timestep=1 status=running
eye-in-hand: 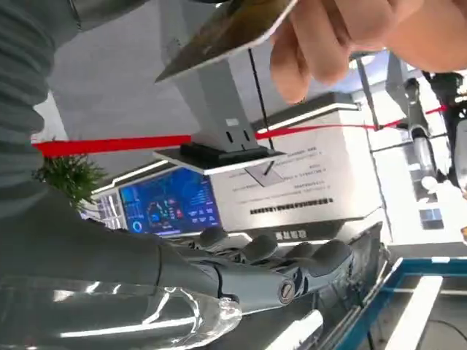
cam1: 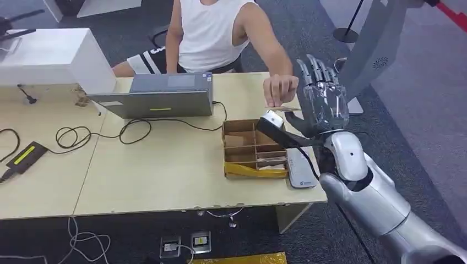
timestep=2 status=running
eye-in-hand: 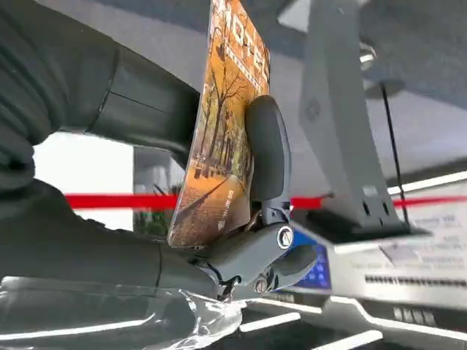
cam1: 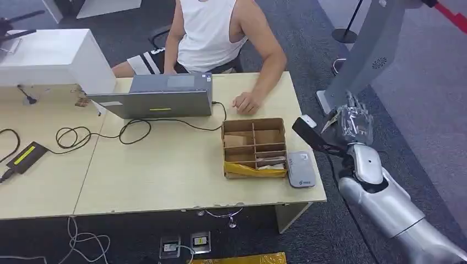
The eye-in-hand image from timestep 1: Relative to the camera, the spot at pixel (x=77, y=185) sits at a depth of 2.7 metres.
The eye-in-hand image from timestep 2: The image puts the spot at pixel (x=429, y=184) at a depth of 5.0 metres.
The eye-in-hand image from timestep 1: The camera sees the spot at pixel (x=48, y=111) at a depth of 2.6 metres.
